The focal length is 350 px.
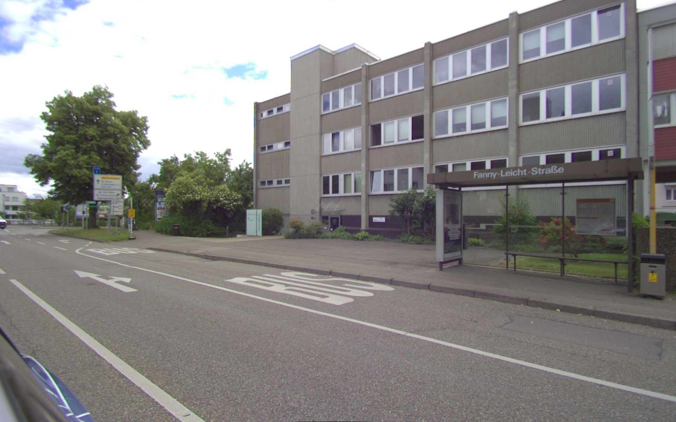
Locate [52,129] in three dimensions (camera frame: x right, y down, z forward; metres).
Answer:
(-27.00, -7.50, 33.87)

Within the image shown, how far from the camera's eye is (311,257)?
13643 mm

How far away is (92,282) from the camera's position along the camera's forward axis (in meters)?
9.27

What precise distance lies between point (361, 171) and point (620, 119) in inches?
572

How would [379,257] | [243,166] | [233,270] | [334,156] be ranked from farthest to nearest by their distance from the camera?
[243,166]
[334,156]
[379,257]
[233,270]

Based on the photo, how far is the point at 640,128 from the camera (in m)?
15.8

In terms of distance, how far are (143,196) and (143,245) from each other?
2451cm

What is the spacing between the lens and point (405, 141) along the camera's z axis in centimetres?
2349

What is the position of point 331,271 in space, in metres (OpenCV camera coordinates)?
(-0.05, 1.81, 10.57)

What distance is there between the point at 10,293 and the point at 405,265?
32.7ft

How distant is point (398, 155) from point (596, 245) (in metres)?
14.5

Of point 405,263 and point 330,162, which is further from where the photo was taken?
point 330,162

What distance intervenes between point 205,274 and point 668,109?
20604 mm

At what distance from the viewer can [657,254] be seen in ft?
20.8

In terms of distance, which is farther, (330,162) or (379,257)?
(330,162)

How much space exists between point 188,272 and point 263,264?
2.48 m

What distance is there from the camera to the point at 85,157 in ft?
111

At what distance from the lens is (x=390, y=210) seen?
70.9ft

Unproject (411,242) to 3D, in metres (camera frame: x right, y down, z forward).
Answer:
(4.41, 1.77, 19.80)

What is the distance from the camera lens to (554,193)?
57.6ft

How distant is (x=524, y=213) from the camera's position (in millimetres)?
16008

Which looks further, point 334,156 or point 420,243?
point 334,156

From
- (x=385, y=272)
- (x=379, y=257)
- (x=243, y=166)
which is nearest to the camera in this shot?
(x=385, y=272)
